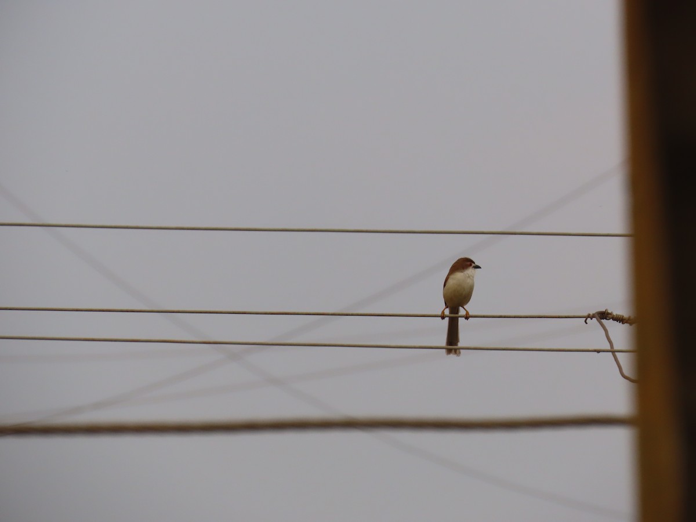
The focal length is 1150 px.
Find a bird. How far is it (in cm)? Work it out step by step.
Location: (457, 298)
Opposite edges: (449, 354), (463, 257)
Apparent size = sqrt((463 - 449)^2 + (354 - 257)^2) = 98 px
Physical size: about 16.5 cm
Distance from the camera = focal length * physical size / apparent size = 1150 * 16.5 / 98 = 193.6 cm
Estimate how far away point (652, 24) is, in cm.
80.1
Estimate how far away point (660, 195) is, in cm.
79.7
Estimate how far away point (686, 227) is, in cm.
79.9
